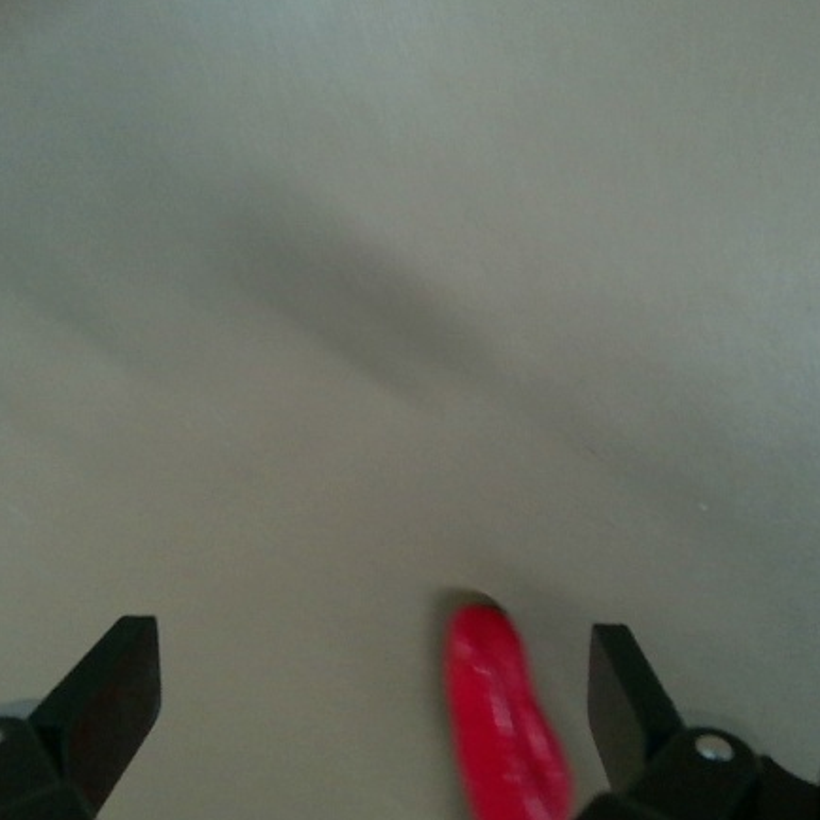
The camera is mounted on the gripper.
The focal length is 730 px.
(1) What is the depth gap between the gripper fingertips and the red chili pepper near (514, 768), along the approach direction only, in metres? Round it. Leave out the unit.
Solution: 0.10
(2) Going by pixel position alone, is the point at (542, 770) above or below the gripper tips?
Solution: below
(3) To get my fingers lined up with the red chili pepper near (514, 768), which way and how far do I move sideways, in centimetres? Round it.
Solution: right by 4
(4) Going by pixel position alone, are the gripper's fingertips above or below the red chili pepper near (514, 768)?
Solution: above
